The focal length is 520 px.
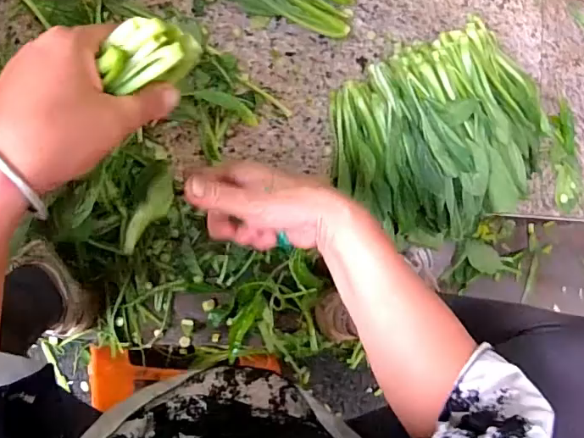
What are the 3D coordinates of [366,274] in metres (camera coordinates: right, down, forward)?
(0.056, 0.042, 0.391)

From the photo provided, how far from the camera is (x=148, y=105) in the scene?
269mm

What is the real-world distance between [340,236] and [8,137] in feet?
0.84

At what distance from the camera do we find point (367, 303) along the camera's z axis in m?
0.39

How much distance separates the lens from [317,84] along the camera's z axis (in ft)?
2.00

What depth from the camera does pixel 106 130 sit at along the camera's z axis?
0.784ft

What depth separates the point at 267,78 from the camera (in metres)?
0.59

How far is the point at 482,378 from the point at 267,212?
20.4 cm

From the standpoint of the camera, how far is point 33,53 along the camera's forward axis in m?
0.22

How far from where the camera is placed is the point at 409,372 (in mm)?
373

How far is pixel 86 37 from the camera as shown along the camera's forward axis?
0.24 metres

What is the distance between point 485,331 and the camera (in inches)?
21.29

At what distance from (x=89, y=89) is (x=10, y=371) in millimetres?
149

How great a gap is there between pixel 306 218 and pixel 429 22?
0.40 meters

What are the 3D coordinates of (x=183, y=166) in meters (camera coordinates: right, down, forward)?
(-0.122, -0.058, 0.576)

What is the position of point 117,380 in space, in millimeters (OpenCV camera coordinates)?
(-243, 229, 680)
